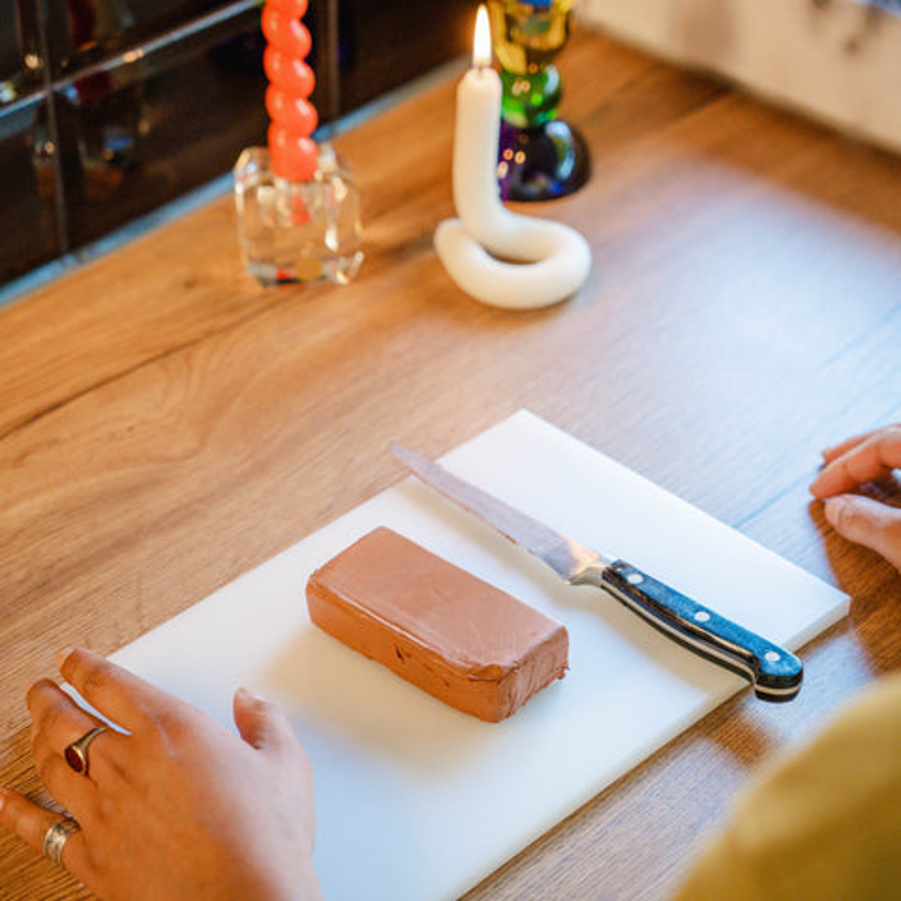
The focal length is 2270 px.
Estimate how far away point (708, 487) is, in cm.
116.6
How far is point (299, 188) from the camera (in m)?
1.281
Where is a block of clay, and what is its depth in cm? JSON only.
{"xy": [438, 626], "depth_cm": 100.8}
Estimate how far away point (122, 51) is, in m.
1.279
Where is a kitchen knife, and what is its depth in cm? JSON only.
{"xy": [627, 586], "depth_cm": 106.1}
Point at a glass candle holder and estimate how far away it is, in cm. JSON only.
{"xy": [297, 220], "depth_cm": 129.4}
